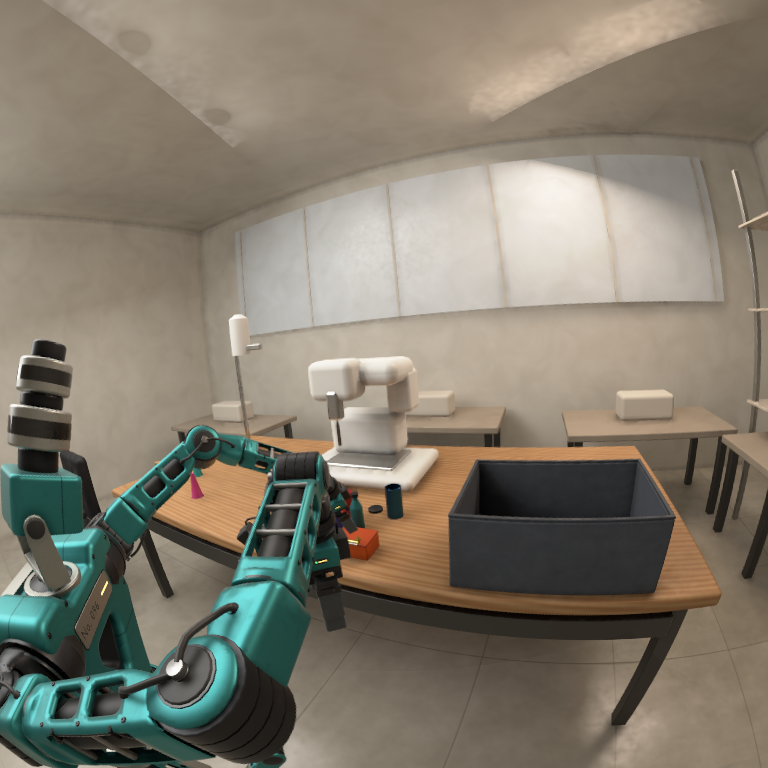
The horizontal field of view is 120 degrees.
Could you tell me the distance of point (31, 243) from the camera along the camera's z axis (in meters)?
2.272

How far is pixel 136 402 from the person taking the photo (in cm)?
362.8

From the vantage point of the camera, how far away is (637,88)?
5.176ft

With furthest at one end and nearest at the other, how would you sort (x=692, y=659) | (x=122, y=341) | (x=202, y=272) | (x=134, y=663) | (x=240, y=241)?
(x=202, y=272)
(x=240, y=241)
(x=122, y=341)
(x=692, y=659)
(x=134, y=663)

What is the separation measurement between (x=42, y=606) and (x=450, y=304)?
3293 millimetres

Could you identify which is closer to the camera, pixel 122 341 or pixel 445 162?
pixel 445 162

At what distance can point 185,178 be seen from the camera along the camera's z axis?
277.8 centimetres

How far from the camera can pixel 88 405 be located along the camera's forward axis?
3.037m

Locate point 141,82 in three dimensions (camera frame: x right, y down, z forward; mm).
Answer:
(-1459, -1814, 1312)

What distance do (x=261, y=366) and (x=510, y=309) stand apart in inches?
115.55

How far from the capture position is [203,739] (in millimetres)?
123

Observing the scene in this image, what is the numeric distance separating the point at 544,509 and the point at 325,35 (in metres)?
2.503

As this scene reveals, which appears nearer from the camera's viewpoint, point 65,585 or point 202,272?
point 65,585

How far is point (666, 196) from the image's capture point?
222.0 centimetres

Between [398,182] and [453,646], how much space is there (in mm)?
3665

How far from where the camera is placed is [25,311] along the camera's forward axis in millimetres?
2316

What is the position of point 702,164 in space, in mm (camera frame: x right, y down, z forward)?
(2932, -2021, 2008)

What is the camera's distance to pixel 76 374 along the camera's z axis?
9.541 ft

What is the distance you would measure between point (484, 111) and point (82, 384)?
4.613m

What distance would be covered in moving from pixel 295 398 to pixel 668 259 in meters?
4.106

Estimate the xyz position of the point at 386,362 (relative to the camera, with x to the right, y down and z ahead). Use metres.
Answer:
(0.011, -0.092, 1.561)

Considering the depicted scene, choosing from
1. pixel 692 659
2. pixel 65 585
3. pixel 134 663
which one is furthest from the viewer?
pixel 692 659

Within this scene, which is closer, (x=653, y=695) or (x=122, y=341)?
(x=653, y=695)
